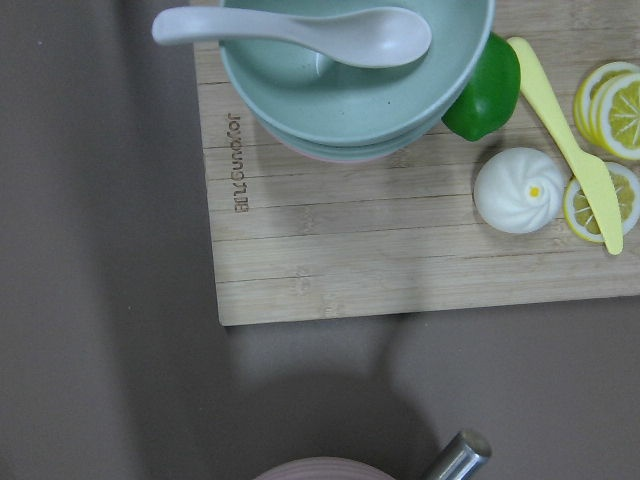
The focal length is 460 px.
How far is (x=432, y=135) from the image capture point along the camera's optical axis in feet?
1.078

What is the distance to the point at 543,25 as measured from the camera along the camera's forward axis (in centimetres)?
32.4

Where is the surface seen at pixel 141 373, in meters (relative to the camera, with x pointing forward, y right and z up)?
(0.354, -0.138, -0.103)

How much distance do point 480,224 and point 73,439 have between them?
0.351 m

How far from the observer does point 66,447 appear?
359 millimetres

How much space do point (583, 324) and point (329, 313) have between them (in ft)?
0.650

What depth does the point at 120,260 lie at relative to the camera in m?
0.343

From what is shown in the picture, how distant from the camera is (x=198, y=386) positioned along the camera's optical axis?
356 mm

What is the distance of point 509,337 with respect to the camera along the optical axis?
358 millimetres

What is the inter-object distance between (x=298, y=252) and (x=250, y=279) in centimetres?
4.0

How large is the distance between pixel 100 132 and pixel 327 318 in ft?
0.696

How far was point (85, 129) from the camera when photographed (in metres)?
0.332

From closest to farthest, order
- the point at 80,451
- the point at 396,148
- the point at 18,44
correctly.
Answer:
the point at 396,148, the point at 18,44, the point at 80,451

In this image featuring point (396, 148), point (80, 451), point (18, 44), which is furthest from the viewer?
point (80, 451)

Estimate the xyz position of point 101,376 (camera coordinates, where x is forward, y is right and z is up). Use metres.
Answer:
(0.353, -0.168, -0.106)

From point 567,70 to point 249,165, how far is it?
235 mm

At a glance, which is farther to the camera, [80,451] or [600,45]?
[80,451]

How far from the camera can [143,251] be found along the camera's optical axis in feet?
1.125

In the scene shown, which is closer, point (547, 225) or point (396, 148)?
point (396, 148)

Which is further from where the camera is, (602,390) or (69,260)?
(602,390)

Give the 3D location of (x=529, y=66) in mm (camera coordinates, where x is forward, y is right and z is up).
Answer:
(319, 144, 119)

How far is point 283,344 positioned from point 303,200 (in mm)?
112

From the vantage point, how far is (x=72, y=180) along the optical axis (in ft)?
1.102
